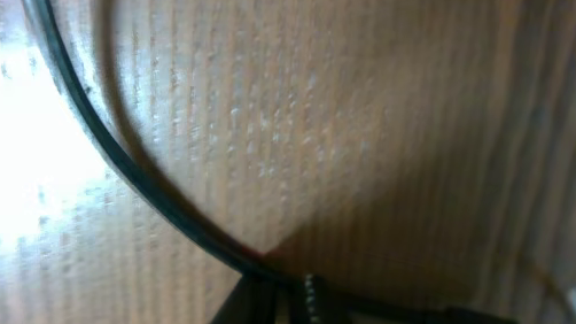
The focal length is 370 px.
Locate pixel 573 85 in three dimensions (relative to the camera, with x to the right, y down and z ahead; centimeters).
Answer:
(7.5, -2.0, 9.8)

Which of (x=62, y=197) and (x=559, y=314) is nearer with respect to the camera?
(x=62, y=197)

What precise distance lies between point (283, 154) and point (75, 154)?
50 mm

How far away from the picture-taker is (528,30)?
0.094m

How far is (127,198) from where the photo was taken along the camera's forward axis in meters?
0.090

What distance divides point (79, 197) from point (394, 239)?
0.081m

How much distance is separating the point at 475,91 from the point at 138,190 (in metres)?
0.088

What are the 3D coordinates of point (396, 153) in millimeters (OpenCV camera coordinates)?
(28, -2, 96)

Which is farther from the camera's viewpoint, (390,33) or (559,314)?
(559,314)

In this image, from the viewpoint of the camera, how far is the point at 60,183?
0.287 feet

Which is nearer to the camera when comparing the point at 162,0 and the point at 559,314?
the point at 162,0

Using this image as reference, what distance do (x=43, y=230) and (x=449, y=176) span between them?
0.341 feet

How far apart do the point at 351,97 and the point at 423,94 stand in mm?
19

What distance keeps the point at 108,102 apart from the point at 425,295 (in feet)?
0.322

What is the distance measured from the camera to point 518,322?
0.366 ft

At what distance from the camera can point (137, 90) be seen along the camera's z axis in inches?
3.36

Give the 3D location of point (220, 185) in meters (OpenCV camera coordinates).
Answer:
(-0.017, 0.006, 0.092)

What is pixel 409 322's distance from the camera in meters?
0.106

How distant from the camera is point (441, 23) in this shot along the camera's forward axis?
0.091 m

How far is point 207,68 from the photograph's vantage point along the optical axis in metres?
0.086

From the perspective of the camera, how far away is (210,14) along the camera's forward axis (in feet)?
0.276
